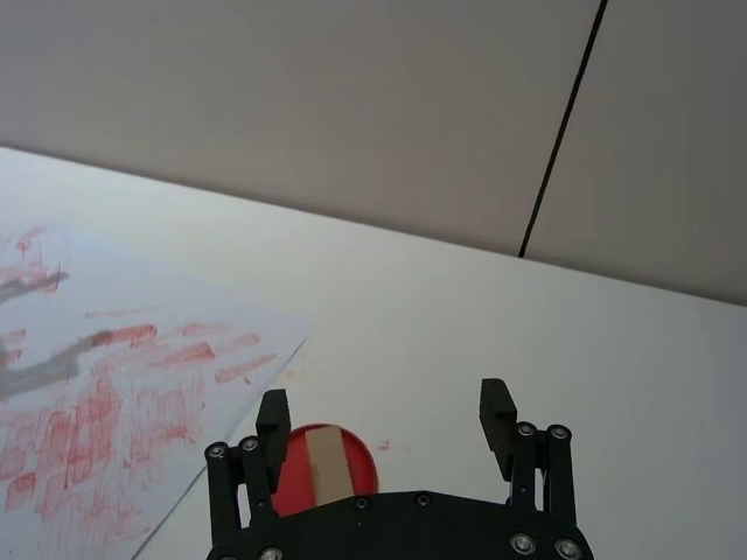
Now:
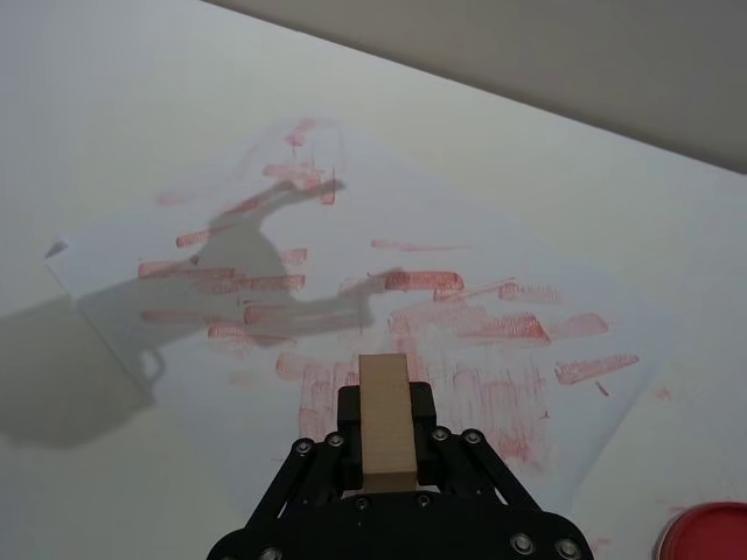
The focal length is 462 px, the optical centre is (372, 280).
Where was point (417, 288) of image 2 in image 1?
[118, 341]
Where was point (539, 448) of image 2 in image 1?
[195, 428]
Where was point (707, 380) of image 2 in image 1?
[318, 359]
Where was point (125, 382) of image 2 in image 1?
out of view
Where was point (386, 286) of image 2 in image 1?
[93, 344]
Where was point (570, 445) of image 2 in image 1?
[217, 421]
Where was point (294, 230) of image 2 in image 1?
[17, 316]
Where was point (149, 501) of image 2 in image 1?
out of view
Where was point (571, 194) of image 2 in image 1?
[247, 255]
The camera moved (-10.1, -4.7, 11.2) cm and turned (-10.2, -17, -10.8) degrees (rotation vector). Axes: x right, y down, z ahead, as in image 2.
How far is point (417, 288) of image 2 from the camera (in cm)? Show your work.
Same point in image 1: (118, 341)
Lens distortion: small
Corrected for the turn = (118, 341) rotated by (10.2, 17, 10.8) degrees = (276, 225)
Disparity in x = 276 - 417 = -141 px
Pixels from centre = 276 - 372 = -96 px
Depth = (focal length · move right - pixels from centre · move ahead) / disparity = (462 · (-10.1) - (-96) · 11.2) / (-141) = (-4666.2 - (-1075.2)) / (-141) = -3591 / (-141) = 25.5 cm
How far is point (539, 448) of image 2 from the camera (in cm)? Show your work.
Same point in image 1: (195, 428)
Lens distortion: small
Corrected for the turn = (195, 428) rotated by (10.2, 17, 10.8) degrees = (328, 315)
Disparity in x = 328 - 539 = -211 px
Pixels from centre = 328 - 372 = -44 px
Depth = (focal length · move right - pixels from centre · move ahead) / disparity = (462 · (-10.1) - (-44) · 11.2) / (-211) = (-4666.2 - (-492.8)) / (-211) = -4173.4 / (-211) = 19.8 cm
